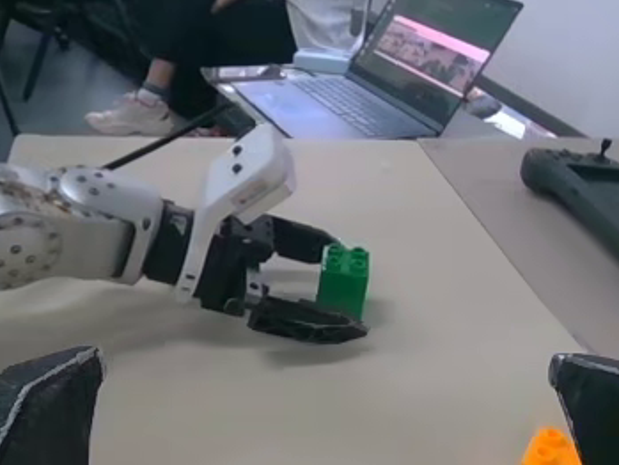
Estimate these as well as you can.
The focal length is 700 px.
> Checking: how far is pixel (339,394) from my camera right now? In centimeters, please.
Roughly 39.8 cm
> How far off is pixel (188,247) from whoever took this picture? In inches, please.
Roughly 16.1 in
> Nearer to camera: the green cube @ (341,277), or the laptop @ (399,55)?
The green cube
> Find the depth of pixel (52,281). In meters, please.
Roughly 0.459 m
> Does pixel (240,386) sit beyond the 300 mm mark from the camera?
Yes
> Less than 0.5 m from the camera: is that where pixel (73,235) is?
Yes
